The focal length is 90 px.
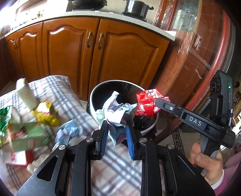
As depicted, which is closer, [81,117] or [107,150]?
[107,150]

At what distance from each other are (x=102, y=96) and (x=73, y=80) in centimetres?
50.0

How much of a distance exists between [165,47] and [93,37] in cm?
45.8

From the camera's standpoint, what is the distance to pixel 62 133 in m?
0.133

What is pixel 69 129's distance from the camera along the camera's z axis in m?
0.145

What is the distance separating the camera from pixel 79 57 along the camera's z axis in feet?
1.825

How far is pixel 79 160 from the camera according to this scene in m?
0.049

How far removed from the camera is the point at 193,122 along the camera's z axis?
0.082m

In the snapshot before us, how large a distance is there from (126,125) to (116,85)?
0.789ft

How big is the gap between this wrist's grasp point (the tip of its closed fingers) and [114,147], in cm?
7.5

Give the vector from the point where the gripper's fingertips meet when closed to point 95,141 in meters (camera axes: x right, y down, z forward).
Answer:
(-0.017, 0.002, -0.057)

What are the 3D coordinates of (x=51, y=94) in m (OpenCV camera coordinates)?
(-0.187, -0.014, 0.222)

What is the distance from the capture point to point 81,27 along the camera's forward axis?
1.373ft

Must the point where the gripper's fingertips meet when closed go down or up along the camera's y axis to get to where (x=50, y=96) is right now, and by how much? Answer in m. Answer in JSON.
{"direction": "up", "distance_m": 0.041}

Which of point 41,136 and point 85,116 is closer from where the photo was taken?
point 41,136

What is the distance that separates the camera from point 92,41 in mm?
485

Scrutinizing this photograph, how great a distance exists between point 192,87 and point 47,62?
112.7cm

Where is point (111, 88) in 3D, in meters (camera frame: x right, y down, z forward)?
(-0.017, -0.036, 0.328)

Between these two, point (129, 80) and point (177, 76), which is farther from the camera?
point (129, 80)

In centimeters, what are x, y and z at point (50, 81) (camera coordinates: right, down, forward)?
(-22.6, -6.2, 26.1)

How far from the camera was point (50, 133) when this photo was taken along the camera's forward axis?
0.518 feet

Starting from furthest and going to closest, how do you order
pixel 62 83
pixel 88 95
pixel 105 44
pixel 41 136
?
pixel 88 95, pixel 105 44, pixel 62 83, pixel 41 136

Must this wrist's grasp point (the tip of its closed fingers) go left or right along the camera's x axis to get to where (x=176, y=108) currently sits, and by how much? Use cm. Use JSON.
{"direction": "right", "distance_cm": 9.7}

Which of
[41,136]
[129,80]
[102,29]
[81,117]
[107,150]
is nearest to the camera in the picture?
[41,136]

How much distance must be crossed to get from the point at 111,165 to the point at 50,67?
80.4 centimetres

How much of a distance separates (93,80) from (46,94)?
0.476m

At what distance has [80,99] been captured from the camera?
823 mm
